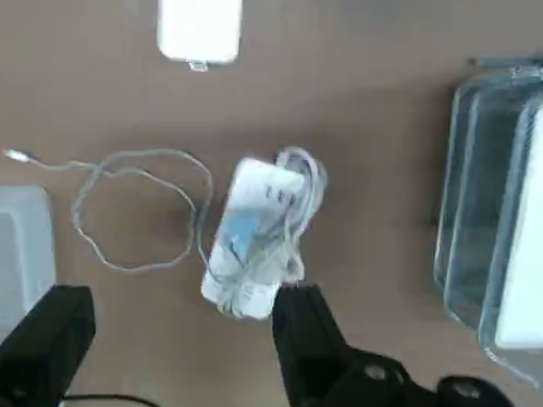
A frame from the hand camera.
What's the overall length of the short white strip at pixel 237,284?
8.4in.

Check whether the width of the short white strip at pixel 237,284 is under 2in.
Nope

